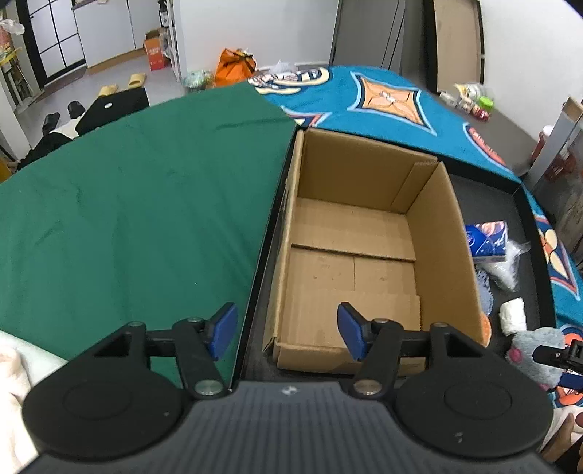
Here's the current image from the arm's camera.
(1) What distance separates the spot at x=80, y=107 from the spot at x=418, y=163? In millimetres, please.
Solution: 1914 mm.
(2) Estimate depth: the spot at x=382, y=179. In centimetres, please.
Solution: 27 cm.
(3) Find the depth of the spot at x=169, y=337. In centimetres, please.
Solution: 9 cm.
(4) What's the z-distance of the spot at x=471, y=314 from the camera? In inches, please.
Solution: 6 in.
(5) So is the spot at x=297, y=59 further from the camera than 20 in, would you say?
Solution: Yes.
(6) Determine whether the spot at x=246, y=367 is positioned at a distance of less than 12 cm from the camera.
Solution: No.
